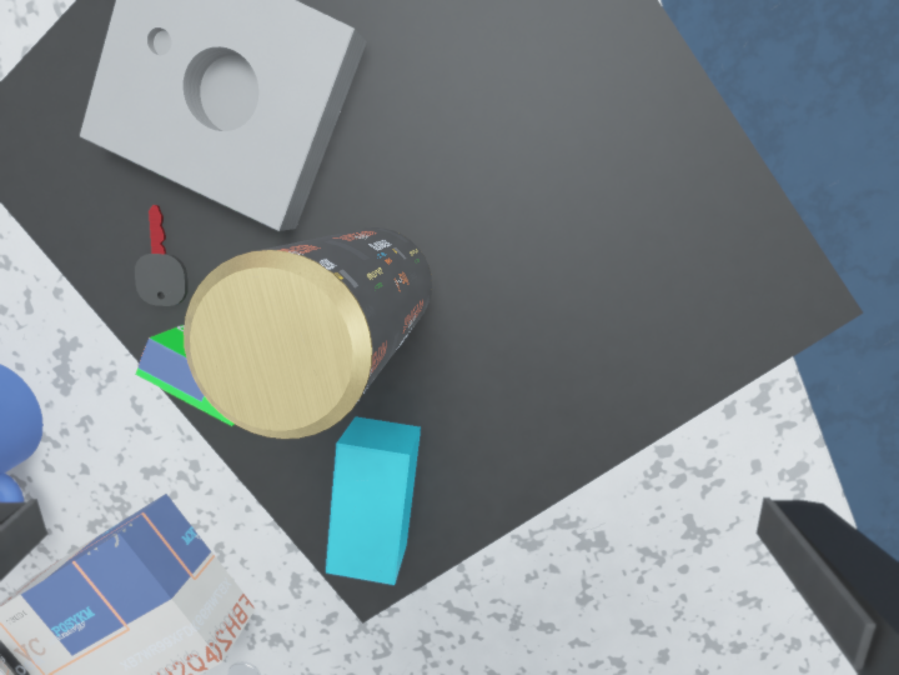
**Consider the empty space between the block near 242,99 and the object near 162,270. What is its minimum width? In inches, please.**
Approx. 0.7 inches

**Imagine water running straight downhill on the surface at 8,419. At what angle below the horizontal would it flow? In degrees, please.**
Approx. 87 deg

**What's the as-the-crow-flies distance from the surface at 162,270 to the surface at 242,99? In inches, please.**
Approx. 3.7 inches

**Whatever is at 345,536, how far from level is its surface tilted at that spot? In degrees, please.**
Approx. 0 deg

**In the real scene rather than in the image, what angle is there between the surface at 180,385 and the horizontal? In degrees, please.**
Approx. 0 deg

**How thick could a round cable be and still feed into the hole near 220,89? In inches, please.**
Approx. 1.3 inches

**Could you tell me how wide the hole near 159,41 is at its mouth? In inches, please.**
Approx. 0.4 inches

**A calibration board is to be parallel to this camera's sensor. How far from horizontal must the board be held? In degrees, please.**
Approx. 15 deg

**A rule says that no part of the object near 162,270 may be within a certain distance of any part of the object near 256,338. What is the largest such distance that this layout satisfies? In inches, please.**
Approx. 2.8 inches

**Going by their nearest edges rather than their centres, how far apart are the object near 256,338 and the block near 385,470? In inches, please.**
Approx. 1.8 inches

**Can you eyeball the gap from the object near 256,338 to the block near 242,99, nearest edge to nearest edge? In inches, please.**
Approx. 0.8 inches

